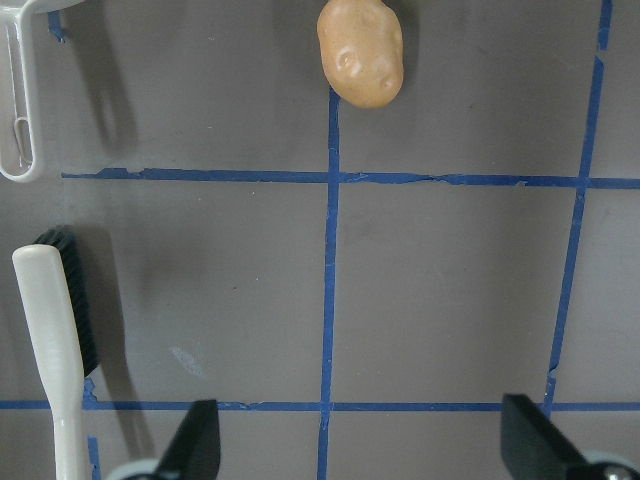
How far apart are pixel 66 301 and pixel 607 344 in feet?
1.720

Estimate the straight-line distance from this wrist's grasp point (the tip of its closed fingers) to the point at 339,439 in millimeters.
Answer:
371

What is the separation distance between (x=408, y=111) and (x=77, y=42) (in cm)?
29.4

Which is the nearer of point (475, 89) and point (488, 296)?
point (475, 89)

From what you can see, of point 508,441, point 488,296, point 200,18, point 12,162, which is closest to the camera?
point 508,441

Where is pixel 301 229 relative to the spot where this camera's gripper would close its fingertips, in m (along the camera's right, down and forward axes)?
(-0.031, -0.068, 0.282)

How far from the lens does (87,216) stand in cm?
43.4

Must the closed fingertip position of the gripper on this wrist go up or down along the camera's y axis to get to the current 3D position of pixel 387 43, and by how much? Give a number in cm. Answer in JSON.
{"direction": "up", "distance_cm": 20.9}

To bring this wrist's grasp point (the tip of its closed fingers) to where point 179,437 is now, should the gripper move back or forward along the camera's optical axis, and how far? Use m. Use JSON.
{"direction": "back", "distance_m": 0.038}

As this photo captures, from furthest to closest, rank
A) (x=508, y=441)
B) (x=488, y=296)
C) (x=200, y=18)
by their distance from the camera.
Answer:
(x=488, y=296) > (x=200, y=18) > (x=508, y=441)

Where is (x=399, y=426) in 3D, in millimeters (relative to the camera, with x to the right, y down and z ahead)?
(82, 199, 495)

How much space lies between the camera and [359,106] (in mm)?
386

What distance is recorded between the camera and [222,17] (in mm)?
397

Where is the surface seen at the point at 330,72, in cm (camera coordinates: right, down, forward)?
(0.7, -13.3, 36.9)

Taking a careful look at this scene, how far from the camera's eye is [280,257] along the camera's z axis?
448 millimetres

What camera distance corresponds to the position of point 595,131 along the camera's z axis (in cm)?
42.8

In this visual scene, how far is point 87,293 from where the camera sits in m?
0.452

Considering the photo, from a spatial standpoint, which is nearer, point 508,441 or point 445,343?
point 508,441

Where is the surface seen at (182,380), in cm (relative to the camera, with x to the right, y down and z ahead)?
(-14.3, 14.4, 47.6)

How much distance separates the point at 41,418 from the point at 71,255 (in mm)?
190

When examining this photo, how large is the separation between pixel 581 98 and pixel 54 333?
511mm

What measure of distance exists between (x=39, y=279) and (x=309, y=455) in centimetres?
32.0

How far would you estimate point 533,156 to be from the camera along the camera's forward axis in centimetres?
43.2

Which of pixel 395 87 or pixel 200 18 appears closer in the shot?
pixel 395 87

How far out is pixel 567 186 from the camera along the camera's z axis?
43.9 centimetres

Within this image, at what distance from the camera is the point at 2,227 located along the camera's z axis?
435 mm

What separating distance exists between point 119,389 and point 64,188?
209 millimetres
